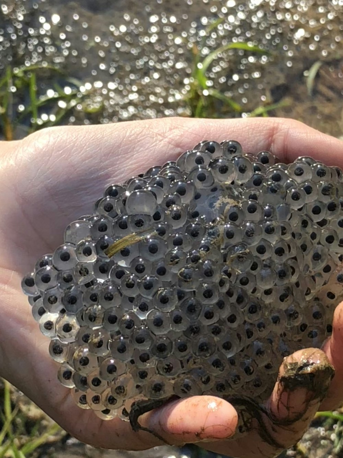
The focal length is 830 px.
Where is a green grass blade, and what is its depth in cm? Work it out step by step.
Position in the image: (230, 47)
Opposite edges: (202, 61), (268, 52)
Size in the image = √((268 - 202)² + (61 - 52)²) = 67 px
True size ≈ 3.8 cm
Distance = focal length · true size / size in the image = 830 · 3.8 / 67 = 47.1 cm
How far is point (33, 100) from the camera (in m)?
0.46
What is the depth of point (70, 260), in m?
0.31
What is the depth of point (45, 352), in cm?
31.7
